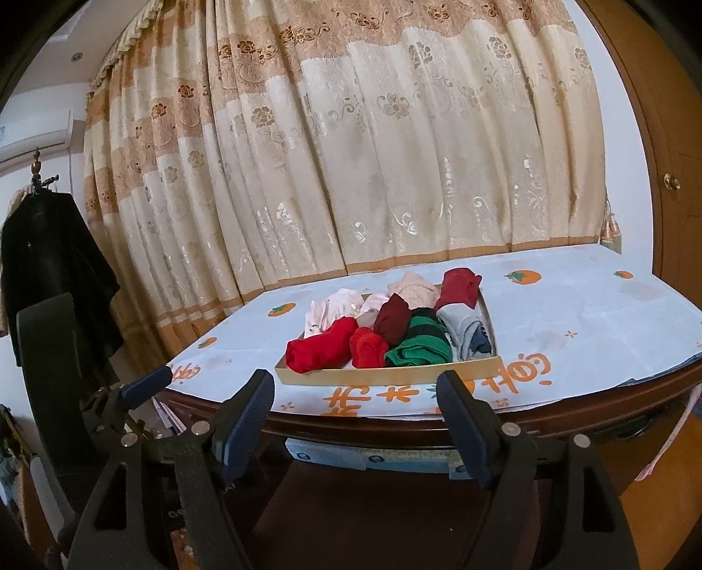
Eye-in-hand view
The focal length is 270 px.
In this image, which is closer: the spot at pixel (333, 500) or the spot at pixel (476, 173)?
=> the spot at pixel (333, 500)
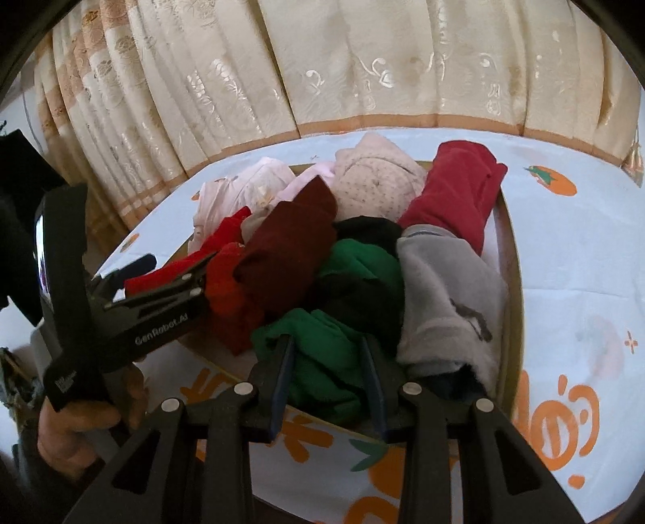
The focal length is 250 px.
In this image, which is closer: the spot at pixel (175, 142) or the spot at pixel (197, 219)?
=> the spot at pixel (197, 219)
